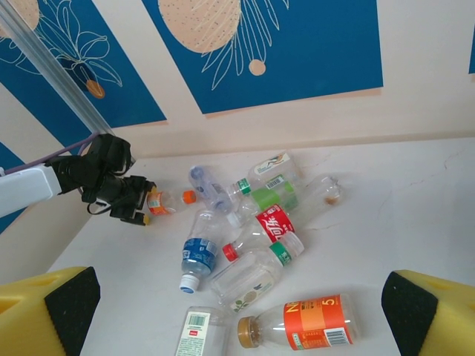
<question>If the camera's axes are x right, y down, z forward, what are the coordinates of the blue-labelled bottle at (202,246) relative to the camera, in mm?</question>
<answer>(-61, 123, 524)</answer>
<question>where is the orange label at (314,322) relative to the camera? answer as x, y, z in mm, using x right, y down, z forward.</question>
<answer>(97, 179, 360)</answer>
